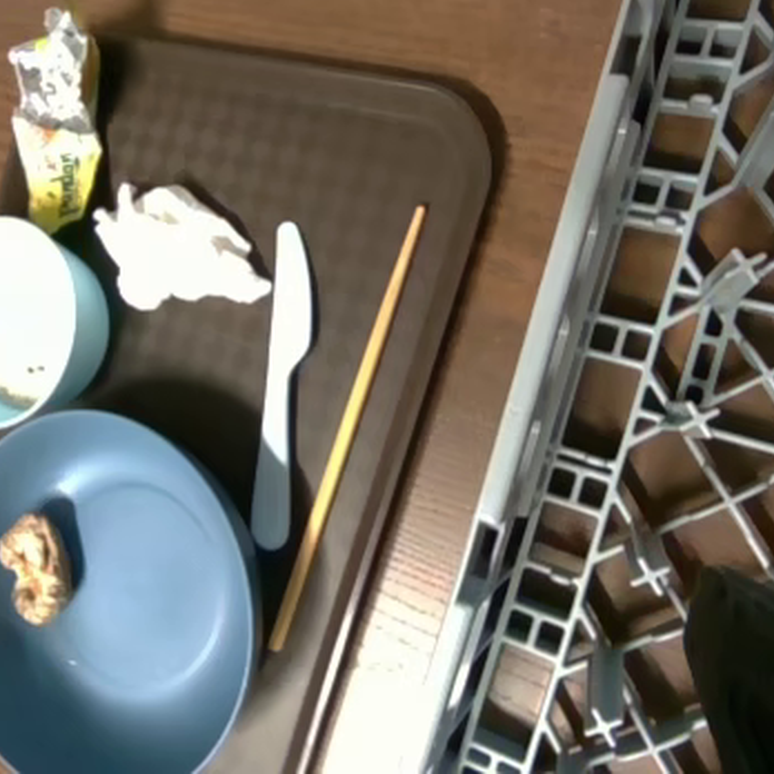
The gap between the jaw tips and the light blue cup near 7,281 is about 40.8 cm.
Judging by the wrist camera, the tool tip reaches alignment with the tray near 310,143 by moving up.
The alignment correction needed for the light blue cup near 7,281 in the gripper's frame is 19.5 cm left and 6.3 cm down.
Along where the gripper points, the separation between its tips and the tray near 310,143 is 33.1 cm.
